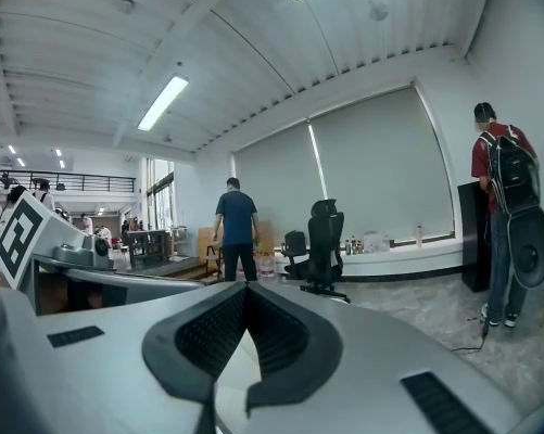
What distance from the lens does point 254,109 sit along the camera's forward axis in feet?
8.114

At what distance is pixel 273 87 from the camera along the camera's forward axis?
78.82 inches

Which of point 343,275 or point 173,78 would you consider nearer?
point 173,78

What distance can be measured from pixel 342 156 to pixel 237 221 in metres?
1.810

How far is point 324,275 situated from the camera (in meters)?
1.580

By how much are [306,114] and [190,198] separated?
3.366 meters

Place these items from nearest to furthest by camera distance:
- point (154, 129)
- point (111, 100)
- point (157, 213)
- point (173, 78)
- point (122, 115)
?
point (173, 78) → point (111, 100) → point (122, 115) → point (154, 129) → point (157, 213)

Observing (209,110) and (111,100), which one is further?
(209,110)

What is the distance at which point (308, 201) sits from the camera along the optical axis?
8.698ft

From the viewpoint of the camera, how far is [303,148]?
8.572ft

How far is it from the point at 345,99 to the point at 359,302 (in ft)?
8.845

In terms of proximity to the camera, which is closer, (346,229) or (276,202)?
(346,229)

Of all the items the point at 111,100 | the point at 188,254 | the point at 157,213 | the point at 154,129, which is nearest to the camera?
the point at 111,100

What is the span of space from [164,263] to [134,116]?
308.6 cm

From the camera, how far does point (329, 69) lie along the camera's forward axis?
5.717 ft

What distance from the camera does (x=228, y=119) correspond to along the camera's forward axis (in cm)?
263.2

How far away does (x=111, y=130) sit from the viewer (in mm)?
1806

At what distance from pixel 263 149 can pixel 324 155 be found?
1.180 m

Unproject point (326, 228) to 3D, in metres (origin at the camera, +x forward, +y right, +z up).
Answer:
(1.580, 0.526, -0.114)

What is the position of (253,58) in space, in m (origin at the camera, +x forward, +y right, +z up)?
(1.408, -0.155, 1.863)

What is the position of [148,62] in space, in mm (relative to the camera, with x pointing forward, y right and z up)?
(996, -1292, 1669)

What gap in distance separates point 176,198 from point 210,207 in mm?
1551

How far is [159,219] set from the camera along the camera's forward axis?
4.650 m
